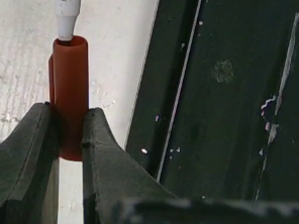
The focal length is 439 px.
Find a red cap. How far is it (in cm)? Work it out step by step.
Position in the image: (68, 91)
Endpoints: (49, 98), (88, 98)
Size in pixels = 88 - 49 = 39 px
Physical size ≈ 1.2 cm
Depth = focal length × physical size / size in pixels = 439 × 1.2 / 39 = 13.5 cm
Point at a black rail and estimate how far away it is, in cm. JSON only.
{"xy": [286, 11], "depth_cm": 29.3}
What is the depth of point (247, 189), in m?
0.284
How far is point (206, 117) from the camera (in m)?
0.291
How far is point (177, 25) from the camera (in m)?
0.297
